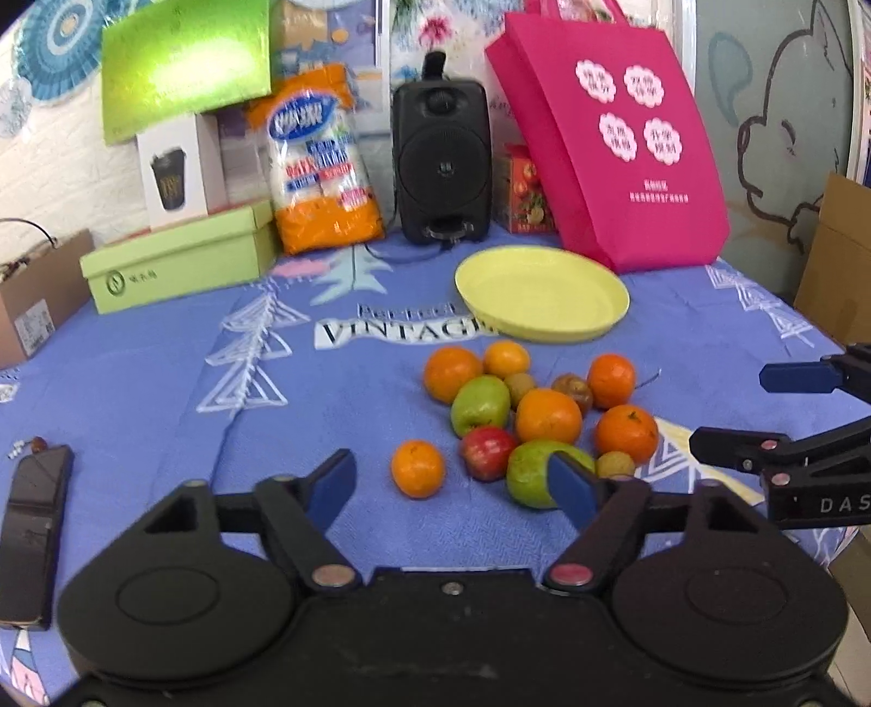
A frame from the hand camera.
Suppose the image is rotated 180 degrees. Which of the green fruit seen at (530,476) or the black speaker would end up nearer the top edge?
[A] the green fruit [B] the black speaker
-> A
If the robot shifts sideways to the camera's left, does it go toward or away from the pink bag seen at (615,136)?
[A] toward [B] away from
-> B
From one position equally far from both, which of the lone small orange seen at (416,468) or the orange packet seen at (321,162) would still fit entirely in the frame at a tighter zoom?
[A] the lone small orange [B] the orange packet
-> A
